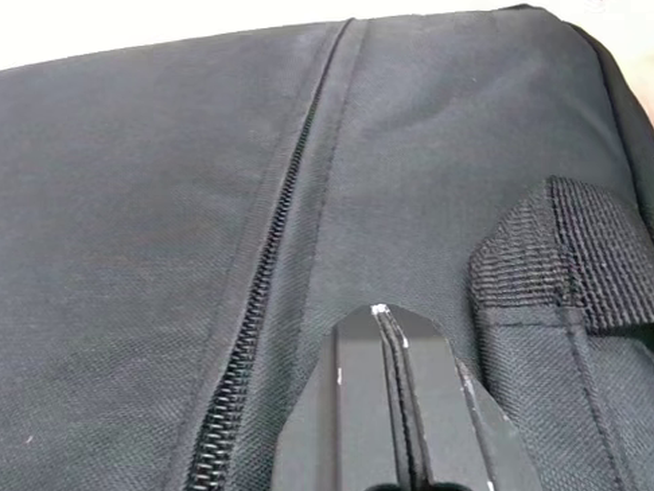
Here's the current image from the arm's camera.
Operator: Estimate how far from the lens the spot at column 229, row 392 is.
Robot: about 9.2 centimetres
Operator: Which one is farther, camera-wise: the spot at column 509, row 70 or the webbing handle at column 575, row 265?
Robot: the spot at column 509, row 70
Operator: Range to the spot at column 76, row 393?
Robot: about 10.3 centimetres
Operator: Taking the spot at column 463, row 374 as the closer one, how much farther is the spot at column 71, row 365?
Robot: about 3.5 centimetres
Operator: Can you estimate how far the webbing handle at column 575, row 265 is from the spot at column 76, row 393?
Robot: about 10.2 centimetres
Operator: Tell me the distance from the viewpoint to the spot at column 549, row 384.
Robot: about 9.0 centimetres
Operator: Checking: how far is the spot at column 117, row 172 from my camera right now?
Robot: about 15.7 centimetres
